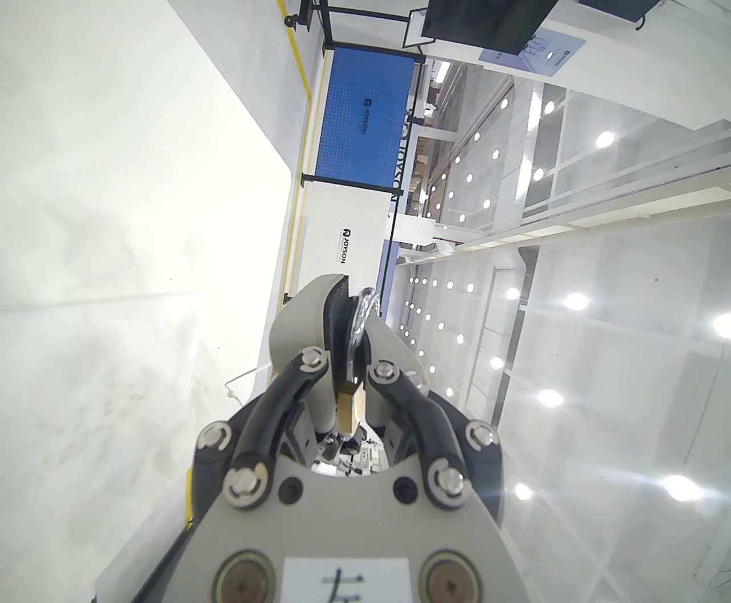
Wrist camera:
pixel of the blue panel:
(365,125)
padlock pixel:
padlock not visible
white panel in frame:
yes
